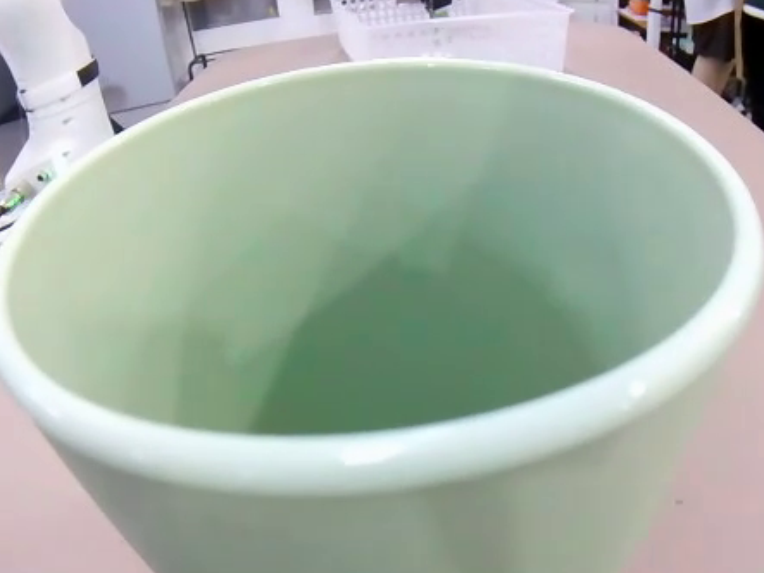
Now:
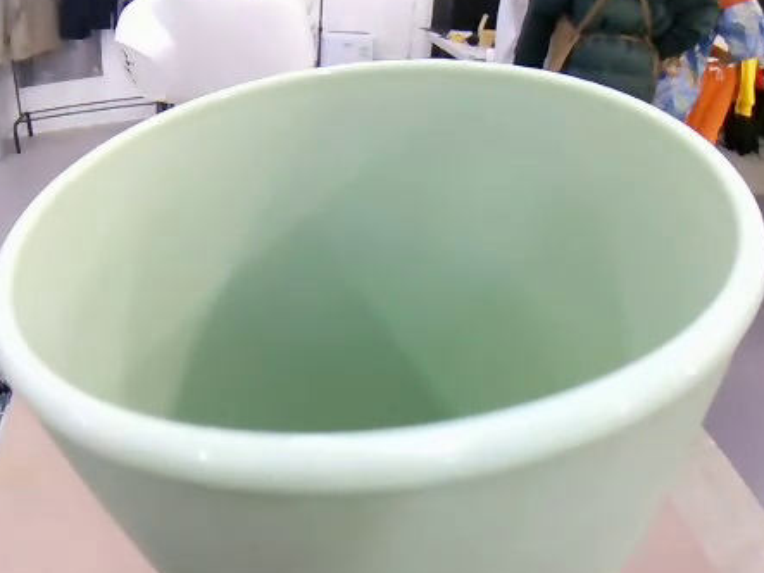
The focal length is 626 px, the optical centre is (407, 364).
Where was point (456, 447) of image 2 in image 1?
moved
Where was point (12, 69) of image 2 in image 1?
[184, 12]
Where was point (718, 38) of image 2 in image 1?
out of view
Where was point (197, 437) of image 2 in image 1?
on the gripper
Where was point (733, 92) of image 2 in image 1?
out of view
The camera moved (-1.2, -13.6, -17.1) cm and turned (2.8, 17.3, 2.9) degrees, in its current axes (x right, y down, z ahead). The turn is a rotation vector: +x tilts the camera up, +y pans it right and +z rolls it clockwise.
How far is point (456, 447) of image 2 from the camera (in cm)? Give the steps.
Match in image 1: it moved, so can't triangulate
Estimated depth ≈ 4.7 cm
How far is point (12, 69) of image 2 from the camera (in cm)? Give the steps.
Match in image 1: (184, 12)
Lens distortion: too large to triangulate
Estimated depth ≈ 297.3 cm
